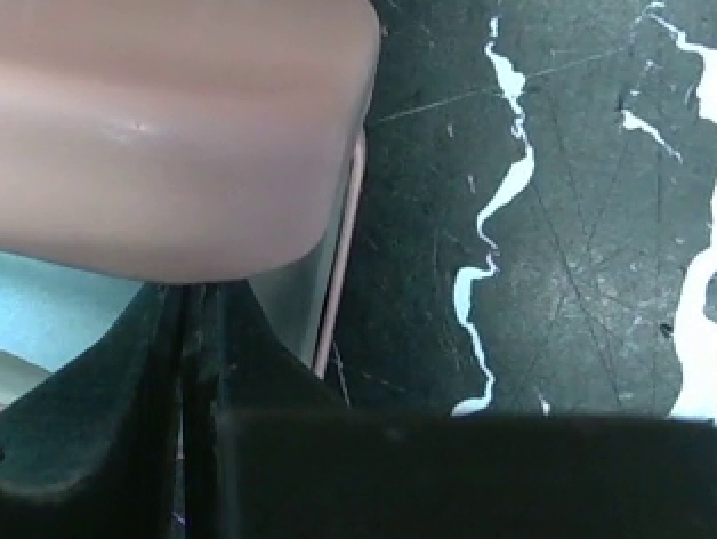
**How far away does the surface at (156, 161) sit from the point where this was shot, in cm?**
8.3

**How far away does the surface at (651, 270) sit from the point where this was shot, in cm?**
15.2

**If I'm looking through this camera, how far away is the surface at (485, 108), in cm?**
14.5

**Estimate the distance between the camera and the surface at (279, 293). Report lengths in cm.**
14.5

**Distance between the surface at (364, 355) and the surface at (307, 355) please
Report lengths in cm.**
1.2

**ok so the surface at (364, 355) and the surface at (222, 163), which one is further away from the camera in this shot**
surface at (364, 355)

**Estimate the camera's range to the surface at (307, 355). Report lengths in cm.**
15.3

